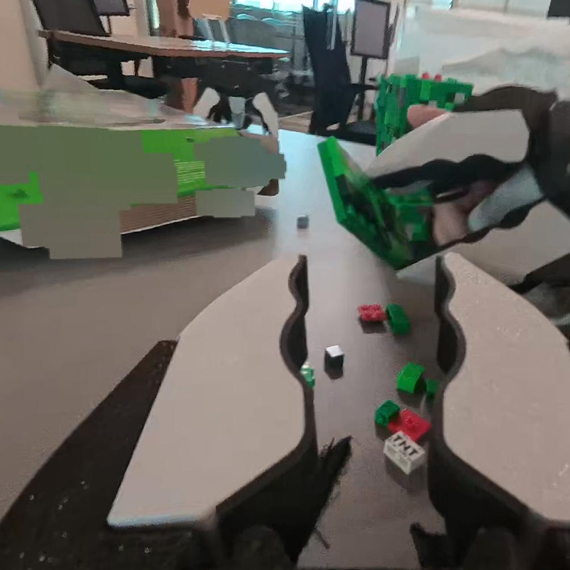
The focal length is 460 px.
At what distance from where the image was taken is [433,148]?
0.183 m

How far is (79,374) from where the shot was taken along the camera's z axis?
25.9 cm

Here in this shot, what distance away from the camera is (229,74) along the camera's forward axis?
0.781 m

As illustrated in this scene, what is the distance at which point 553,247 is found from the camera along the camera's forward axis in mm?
185

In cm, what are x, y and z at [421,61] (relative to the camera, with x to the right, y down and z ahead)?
(17.9, -29.0, 57.1)

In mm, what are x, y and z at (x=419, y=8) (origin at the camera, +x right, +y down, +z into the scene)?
(176, -358, 571)

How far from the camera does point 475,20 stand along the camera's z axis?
1.796 ft

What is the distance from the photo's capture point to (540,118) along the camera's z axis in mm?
204

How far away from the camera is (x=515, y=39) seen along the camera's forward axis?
53.5cm

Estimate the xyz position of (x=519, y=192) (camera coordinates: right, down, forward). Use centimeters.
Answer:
(12.0, -4.8, 21.6)

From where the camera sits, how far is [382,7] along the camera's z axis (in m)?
2.607

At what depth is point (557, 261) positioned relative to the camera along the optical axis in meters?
0.184
